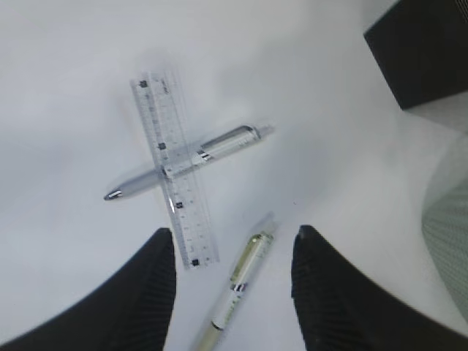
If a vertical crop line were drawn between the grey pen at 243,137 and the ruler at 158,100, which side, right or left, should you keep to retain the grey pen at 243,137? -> Right.
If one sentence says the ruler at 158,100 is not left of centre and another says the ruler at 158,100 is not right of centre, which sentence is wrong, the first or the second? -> The first.
